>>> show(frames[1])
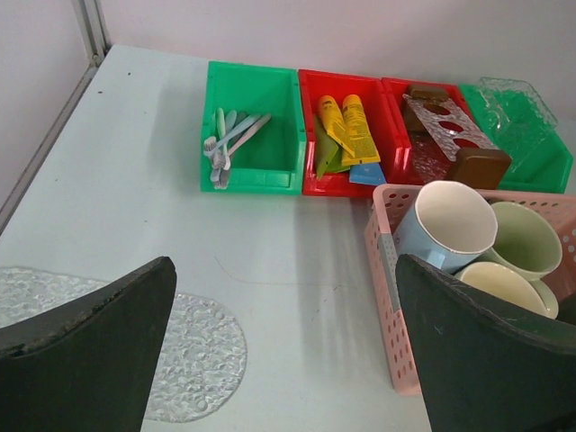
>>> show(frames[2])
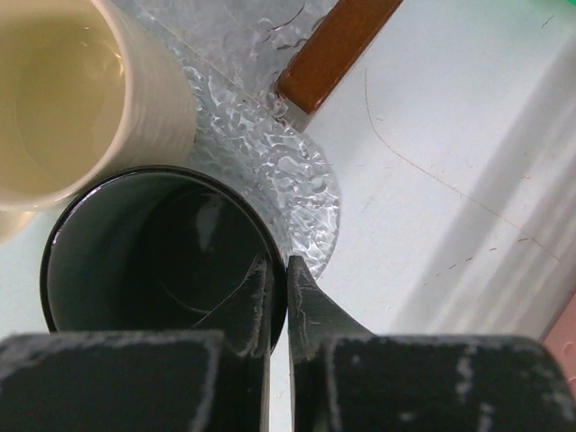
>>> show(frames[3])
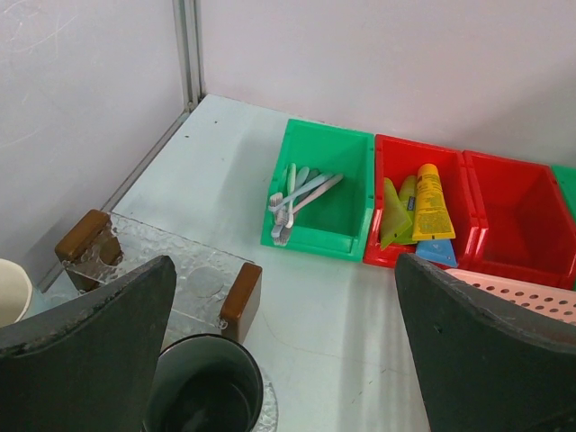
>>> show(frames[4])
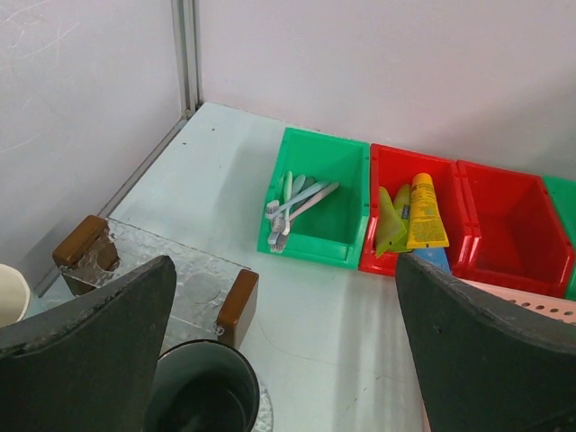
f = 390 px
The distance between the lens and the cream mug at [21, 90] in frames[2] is 8 inches.
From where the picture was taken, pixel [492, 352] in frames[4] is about 3 inches away.
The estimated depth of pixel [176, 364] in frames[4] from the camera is 12 inches.
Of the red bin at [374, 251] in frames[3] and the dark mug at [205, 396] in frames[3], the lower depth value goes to the dark mug.
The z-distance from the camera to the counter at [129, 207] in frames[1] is 18 inches.
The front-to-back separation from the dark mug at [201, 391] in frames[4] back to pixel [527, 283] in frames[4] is 4 inches.
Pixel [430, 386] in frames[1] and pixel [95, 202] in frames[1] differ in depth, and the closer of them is pixel [430, 386] in frames[1].
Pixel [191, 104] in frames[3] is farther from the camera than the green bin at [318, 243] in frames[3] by 10 inches.
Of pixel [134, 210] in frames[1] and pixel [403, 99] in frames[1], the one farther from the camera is pixel [403, 99] in frames[1].
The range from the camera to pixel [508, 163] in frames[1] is 17 inches.
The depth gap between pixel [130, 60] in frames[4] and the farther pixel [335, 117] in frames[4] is 6 inches.
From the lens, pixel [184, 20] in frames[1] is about 24 inches away.
